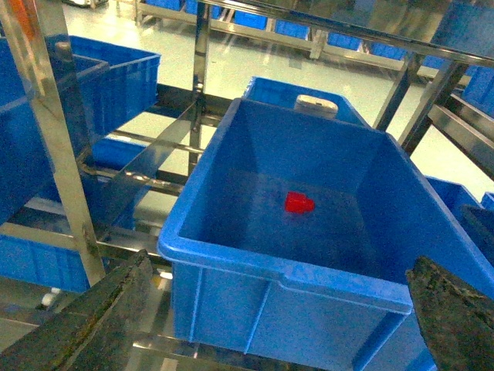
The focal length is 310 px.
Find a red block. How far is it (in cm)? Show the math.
Position in the image: (298, 202)
Edge pixels: (298, 213), (301, 193)
Size in pixels = sqrt((301 - 298)^2 + (213 - 193)^2) = 20 px
Actual size: about 4.3 cm
Distance from the camera = focal length * actual size / size in pixels = 310 * 4.3 / 20 = 66.7 cm
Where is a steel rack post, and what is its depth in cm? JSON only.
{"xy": [58, 139], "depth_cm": 36.0}
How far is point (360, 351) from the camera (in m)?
0.335
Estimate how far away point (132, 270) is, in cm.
8.4
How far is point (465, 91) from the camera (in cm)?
100.8
